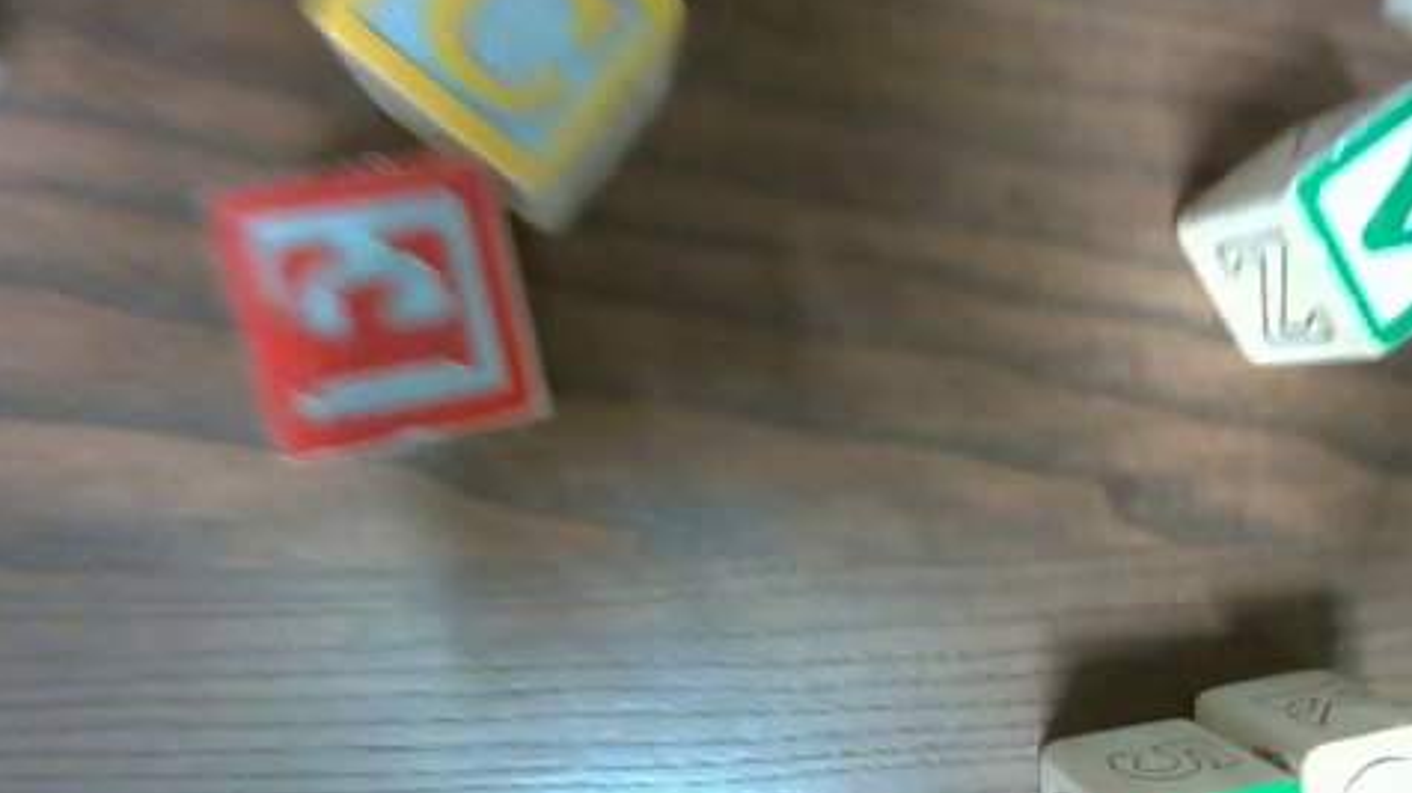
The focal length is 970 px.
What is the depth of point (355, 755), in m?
0.141
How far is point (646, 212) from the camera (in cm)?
14.2
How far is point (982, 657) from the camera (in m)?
0.164
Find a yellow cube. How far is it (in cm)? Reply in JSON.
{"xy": [518, 69], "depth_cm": 10.9}
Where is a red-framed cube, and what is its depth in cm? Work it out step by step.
Location: (373, 271)
Edges: (249, 337), (519, 275)
Span in pixels = sqrt((519 - 249)^2 + (337 - 275)^2) = 277 px
Physical span: about 3.0 cm
Distance = focal length * physical span / span in pixels = 970 * 3.0 / 277 = 10.5 cm
